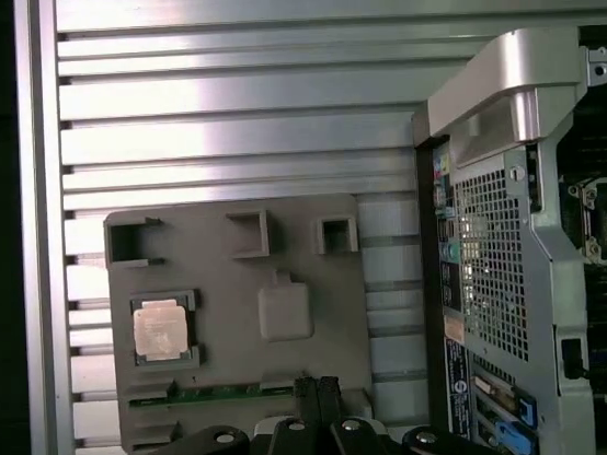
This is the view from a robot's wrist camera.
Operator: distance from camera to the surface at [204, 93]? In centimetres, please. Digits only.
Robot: 38.0
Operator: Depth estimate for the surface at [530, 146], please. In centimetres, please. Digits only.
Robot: 23.5
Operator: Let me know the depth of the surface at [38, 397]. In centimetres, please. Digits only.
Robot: 36.5
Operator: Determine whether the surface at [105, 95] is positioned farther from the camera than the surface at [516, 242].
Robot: Yep
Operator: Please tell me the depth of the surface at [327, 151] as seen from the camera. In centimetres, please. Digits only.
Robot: 38.5
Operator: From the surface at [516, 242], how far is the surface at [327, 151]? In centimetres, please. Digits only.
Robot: 18.5
